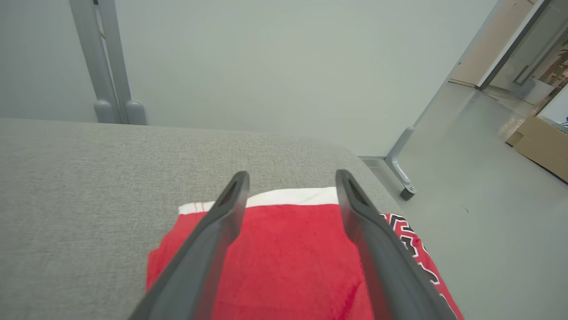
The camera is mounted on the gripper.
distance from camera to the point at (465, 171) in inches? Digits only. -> 49.3
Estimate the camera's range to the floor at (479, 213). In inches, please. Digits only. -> 39.0
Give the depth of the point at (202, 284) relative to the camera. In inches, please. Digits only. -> 2.4
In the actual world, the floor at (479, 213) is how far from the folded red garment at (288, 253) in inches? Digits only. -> 49.5
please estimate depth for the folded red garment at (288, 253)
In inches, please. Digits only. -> 5.4
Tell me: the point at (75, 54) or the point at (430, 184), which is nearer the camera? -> point at (75, 54)
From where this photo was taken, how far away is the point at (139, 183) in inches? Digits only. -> 8.4
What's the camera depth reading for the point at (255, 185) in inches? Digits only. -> 10.0
